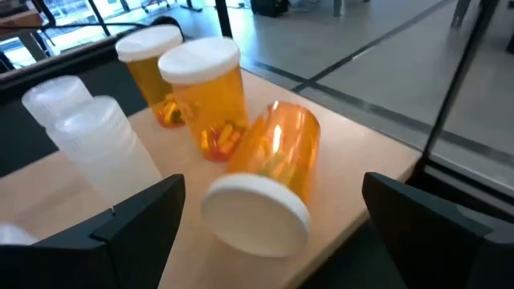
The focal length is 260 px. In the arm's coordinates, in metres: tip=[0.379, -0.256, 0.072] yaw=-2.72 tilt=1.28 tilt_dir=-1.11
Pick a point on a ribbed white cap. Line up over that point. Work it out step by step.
Ribbed white cap: at (61, 92)
Spot straight below the gripper: (279, 187)
Gap right in the picture: about -0.117 m
Gap up in the picture: about 0.059 m
Picture right, in the arm's axes = (cos(yaw), sin(yaw)) = (cos(-2.72), sin(-2.72)) = (-0.912, -0.409)
Picture up, in the arm's axes = (-sin(yaw), cos(yaw)) = (0.409, -0.912)
Move = gap right * picture right + gap up * picture up = -0.117 * (-0.912, -0.409) + 0.059 * (0.409, -0.912) = (0.131, -0.006) m
Target = tip + move = (0.379, -0.256) + (0.131, -0.006) = (0.510, -0.262) m
Distance to move = sqrt(0.131^2 + (-0.006)^2) = 0.131 m
Already lined up (within 0.02 m)? 0.131 >= 0.02, so no
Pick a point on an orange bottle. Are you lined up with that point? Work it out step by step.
Orange bottle: at (254, 208)
Spot straight below the gripper: (279, 187)
Gap right in the picture: about -0.011 m
Gap up in the picture: about -0.012 m
Picture right, in the arm's axes = (cos(yaw), sin(yaw)) = (cos(-2.72), sin(-2.72)) = (-0.912, -0.409)
Picture up, in the arm's axes = (-sin(yaw), cos(yaw)) = (0.409, -0.912)
Move = gap right * picture right + gap up * picture up = -0.011 * (-0.912, -0.409) + (-0.012) * (0.409, -0.912) = (0.005, 0.015) m
Target = tip + move = (0.379, -0.256) + (0.005, 0.015) = (0.384, -0.241) m
Distance to move = sqrt(0.005^2 + 0.015^2) = 0.016 m
Lined up (within 0.02 m)? 0.016 < 0.02, so yes
